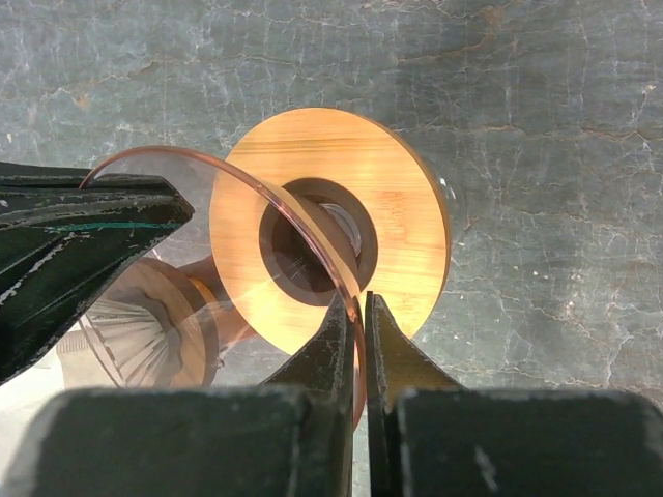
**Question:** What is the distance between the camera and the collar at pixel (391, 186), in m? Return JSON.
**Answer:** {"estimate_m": 0.183}

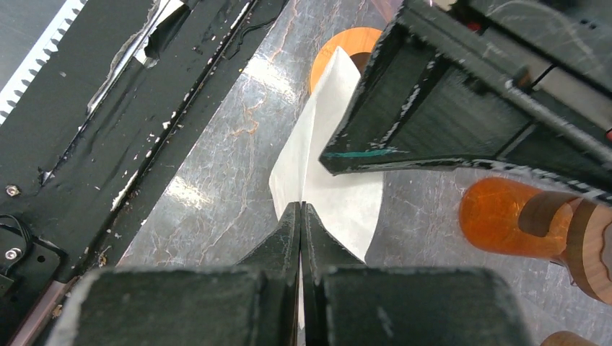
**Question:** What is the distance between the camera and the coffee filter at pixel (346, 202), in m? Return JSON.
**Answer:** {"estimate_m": 0.170}

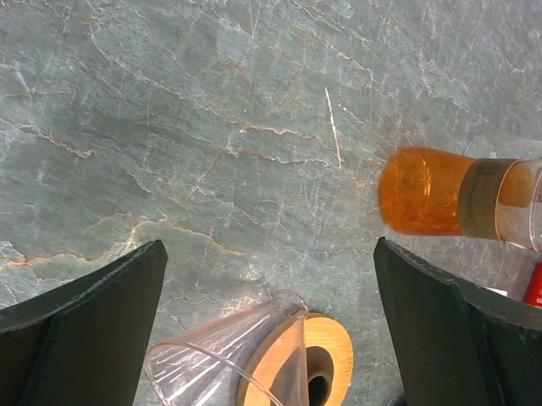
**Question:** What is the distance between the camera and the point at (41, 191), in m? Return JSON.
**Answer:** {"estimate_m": 0.194}

